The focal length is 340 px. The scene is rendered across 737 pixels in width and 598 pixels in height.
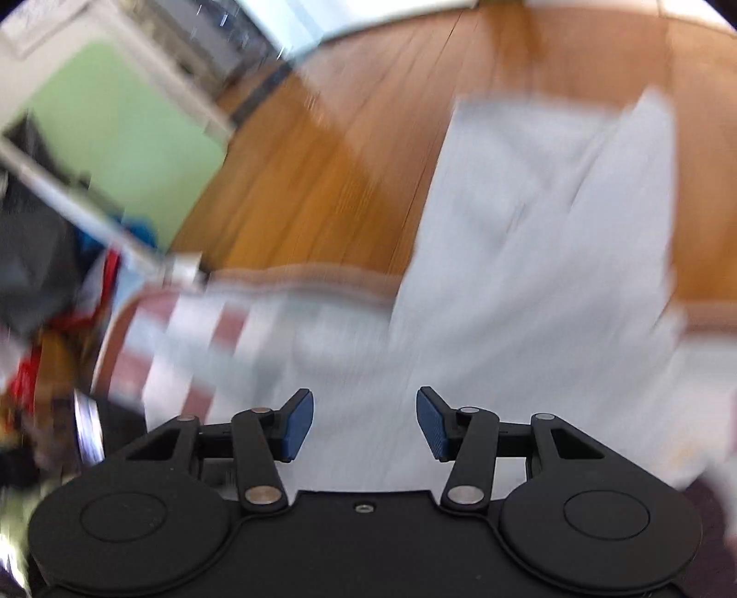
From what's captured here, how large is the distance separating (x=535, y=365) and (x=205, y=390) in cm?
40.8

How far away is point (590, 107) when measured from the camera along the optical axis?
1.098 ft

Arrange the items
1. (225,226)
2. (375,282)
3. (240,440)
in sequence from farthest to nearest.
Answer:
(225,226)
(375,282)
(240,440)

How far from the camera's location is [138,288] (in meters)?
0.546

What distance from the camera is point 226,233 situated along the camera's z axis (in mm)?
624

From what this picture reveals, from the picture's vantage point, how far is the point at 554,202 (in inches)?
11.94

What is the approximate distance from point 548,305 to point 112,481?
302mm

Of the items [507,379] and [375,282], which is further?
[375,282]

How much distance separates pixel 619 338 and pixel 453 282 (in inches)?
6.48

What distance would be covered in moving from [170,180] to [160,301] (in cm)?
38.9

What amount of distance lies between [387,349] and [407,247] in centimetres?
12.7

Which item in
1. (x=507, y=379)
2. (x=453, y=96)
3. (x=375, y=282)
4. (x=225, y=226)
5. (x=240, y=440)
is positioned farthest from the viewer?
(x=225, y=226)

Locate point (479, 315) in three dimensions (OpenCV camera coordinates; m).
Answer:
(0.105, -0.003, 0.292)

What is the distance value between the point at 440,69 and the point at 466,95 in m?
0.169

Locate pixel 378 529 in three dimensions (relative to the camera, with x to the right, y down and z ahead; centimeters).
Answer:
(0.3, 3.5, 4.9)

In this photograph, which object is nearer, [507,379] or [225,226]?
[507,379]

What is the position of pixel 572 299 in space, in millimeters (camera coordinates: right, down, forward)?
(180, -17, 253)

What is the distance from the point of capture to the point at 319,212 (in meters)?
0.498

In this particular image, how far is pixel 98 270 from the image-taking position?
527 mm

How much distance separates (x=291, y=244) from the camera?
49.4 centimetres

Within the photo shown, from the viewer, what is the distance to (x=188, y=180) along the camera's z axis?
0.773 meters

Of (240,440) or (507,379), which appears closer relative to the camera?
(240,440)

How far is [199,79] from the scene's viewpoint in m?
1.602
